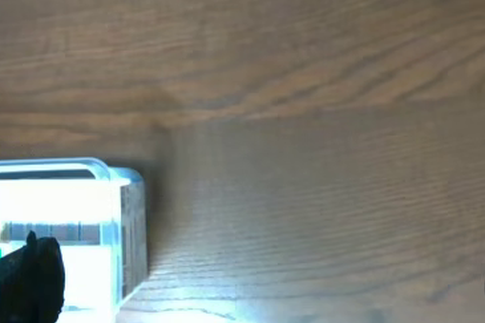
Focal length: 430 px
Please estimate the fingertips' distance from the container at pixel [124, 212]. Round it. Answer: 30cm
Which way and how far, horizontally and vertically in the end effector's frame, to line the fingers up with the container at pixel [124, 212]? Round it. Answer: 13cm to the left / 15cm down
